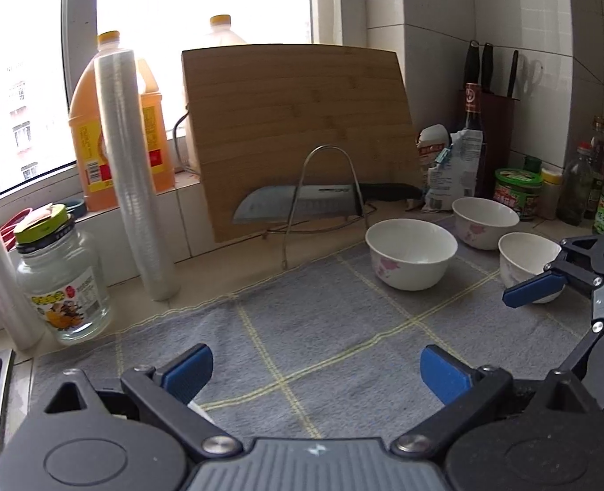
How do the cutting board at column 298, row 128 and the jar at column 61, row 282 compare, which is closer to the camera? The jar
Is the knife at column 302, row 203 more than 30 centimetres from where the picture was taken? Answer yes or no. Yes
